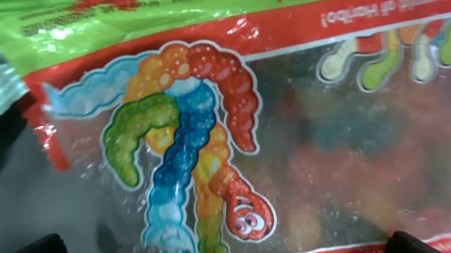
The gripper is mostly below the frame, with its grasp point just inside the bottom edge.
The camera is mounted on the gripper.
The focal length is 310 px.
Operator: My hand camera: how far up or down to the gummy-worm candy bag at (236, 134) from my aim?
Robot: Up by 37 millimetres.
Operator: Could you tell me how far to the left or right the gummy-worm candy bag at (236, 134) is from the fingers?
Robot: Right by 3 millimetres.
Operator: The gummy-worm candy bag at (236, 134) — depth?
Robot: 85 millimetres.
